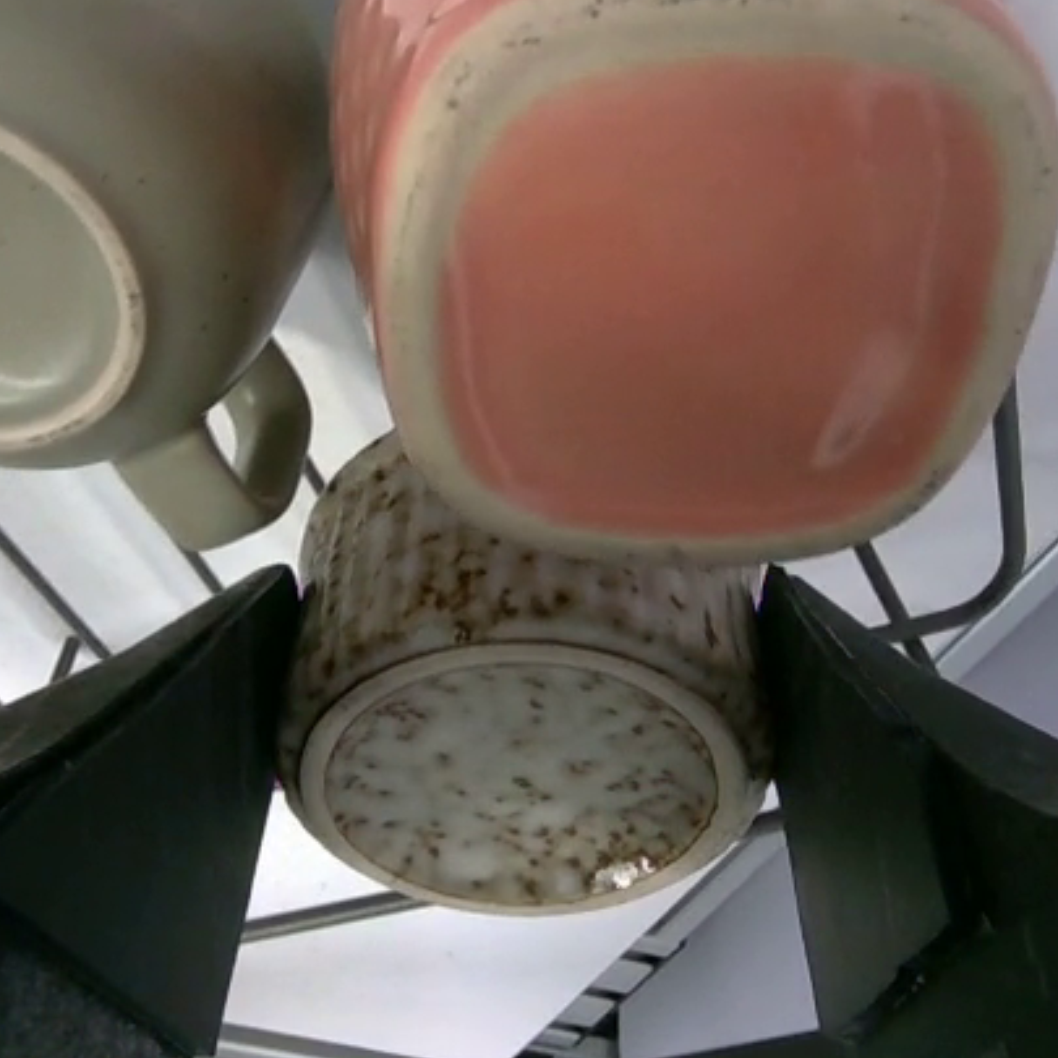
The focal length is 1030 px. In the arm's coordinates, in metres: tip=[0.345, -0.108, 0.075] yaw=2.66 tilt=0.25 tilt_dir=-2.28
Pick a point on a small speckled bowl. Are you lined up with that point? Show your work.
Small speckled bowl: at (523, 730)
Going straight down, the gripper lands at: (527, 591)
Error right in the picture ≈ -0.001 m
Error up in the picture ≈ 0.005 m, after correcting for the viewing angle (in raw pixels, the point is below the landing spot)
Picture right, in the arm's axes = (cos(yaw), sin(yaw)) = (cos(2.66), sin(2.66)) = (-0.886, 0.463)
Picture up, in the arm's axes = (-sin(yaw), cos(yaw)) = (-0.463, -0.886)
Move = error right * picture right + error up * picture up = -0.001 * (-0.886, 0.463) + 0.005 * (-0.463, -0.886) = (-0.001, -0.005) m
Target = tip + move = (0.345, -0.108) + (-0.001, -0.005) = (0.344, -0.113) m
Length of the move = sqrt((-0.001)^2 + (-0.005)^2) = 0.005 m
Lined up (within 0.02 m)? 0.005 < 0.02, so yes
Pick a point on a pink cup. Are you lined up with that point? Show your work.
Pink cup: at (696, 129)
Going straight down, the gripper lands at: (527, 591)
Error right in the picture ≈ 0.011 m
Error up in the picture ≈ 0.084 m
Picture right, in the arm's axes = (cos(yaw), sin(yaw)) = (cos(2.66), sin(2.66)) = (-0.886, 0.463)
Picture up, in the arm's axes = (-sin(yaw), cos(yaw)) = (-0.463, -0.886)
Move = error right * picture right + error up * picture up = 0.011 * (-0.886, 0.463) + 0.084 * (-0.463, -0.886) = (-0.049, -0.069) m
Target = tip + move = (0.345, -0.108) + (-0.049, -0.069) = (0.296, -0.177) m
Length of the move = sqrt((-0.049)^2 + (-0.069)^2) = 0.085 m
Lined up (within 0.02 m)? 0.085 >= 0.02, so no
